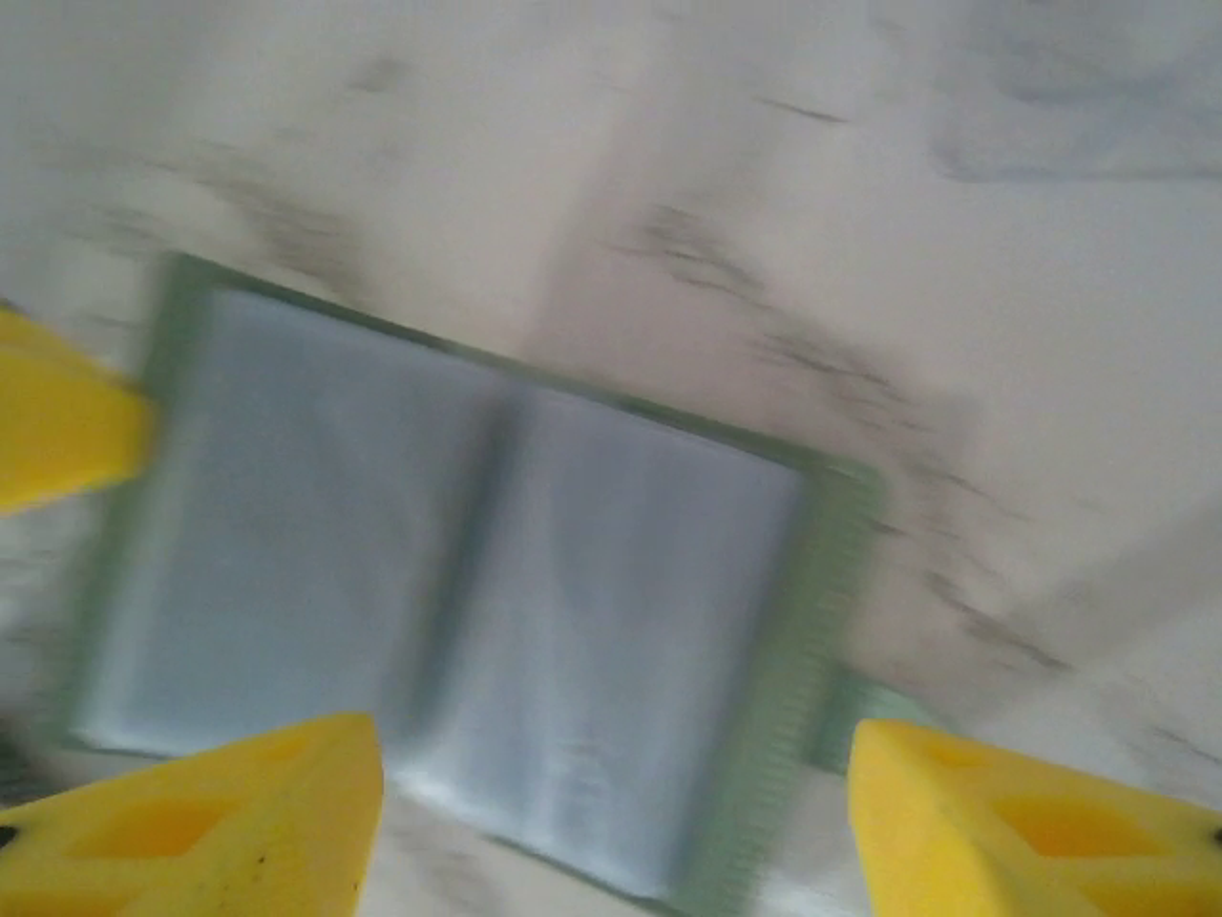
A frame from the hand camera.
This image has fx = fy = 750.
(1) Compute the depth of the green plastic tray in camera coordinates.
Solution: approximately 158 mm
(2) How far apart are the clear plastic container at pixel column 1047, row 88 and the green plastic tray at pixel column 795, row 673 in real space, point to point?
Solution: approximately 129 mm
